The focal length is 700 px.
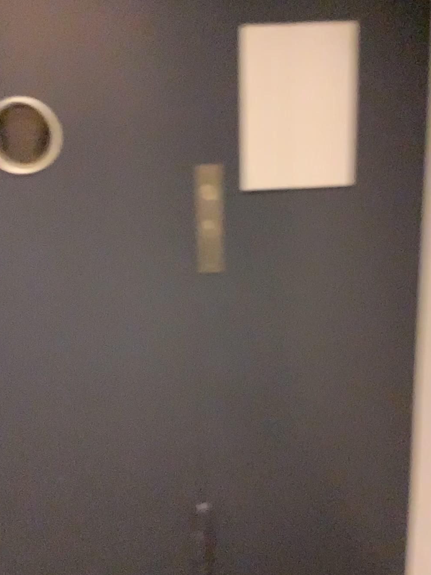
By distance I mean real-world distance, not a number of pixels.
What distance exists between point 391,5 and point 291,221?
0.62 meters

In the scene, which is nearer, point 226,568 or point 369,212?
point 369,212

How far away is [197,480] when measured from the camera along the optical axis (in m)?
2.10

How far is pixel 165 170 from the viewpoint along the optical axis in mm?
1875

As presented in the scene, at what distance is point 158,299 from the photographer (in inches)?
76.5

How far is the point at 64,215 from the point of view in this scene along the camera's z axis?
185 centimetres

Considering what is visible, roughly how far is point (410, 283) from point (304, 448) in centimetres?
59

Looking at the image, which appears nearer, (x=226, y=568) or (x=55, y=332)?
(x=55, y=332)

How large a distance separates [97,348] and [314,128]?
850mm

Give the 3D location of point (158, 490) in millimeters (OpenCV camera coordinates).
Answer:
(-171, 610, 2096)

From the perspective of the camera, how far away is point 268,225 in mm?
1971

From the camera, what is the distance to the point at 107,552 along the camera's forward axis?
6.94 ft

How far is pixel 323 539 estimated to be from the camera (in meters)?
2.24

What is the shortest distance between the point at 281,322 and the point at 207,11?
0.87 m

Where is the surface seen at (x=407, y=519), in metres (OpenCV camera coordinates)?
(0.58, 0.70, 2.14)

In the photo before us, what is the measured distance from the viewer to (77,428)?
2.00 meters

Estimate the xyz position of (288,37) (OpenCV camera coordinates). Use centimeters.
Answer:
(19, -65, 184)

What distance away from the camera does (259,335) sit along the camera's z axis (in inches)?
79.1

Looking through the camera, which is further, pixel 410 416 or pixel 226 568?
pixel 226 568

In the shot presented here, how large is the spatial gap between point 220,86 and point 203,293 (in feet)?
1.84

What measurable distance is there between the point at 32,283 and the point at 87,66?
0.59 m
